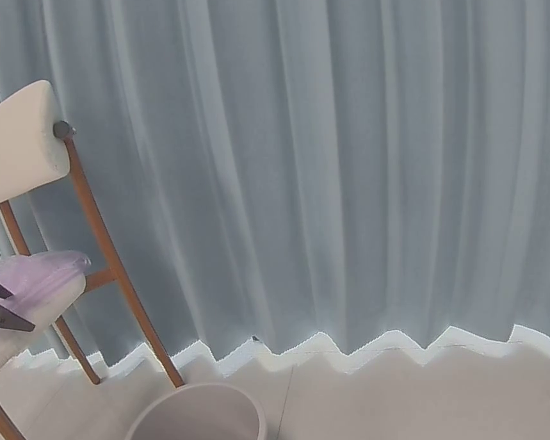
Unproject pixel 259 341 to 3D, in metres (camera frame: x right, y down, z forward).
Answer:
(-0.053, 0.350, 0.941)

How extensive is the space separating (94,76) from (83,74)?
0.088ft

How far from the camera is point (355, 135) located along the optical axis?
71.4cm

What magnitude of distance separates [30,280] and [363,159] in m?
0.704

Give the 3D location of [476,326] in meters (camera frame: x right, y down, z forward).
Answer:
(0.540, 0.267, 0.759)

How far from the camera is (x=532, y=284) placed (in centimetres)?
68.2

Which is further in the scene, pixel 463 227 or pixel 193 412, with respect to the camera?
pixel 463 227

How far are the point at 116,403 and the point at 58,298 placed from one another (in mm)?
364

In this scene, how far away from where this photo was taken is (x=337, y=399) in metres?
0.688

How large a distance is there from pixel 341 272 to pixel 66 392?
86.5 cm

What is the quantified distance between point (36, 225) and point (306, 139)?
745 mm

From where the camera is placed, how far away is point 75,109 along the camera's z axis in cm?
77.4

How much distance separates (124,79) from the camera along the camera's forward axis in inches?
29.70

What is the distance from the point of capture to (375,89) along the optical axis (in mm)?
674

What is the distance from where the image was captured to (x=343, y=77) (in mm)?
667

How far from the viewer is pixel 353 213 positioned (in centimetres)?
76.8

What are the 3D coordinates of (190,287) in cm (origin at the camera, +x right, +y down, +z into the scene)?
(-22.4, 16.8, 86.3)

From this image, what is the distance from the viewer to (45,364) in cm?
98.2

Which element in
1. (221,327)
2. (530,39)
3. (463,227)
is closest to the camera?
(530,39)

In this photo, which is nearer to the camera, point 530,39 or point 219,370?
point 530,39

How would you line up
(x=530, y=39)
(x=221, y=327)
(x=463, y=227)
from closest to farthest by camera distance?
(x=530, y=39)
(x=463, y=227)
(x=221, y=327)

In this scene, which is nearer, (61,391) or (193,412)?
(193,412)

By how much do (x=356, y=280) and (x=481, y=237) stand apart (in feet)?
1.064
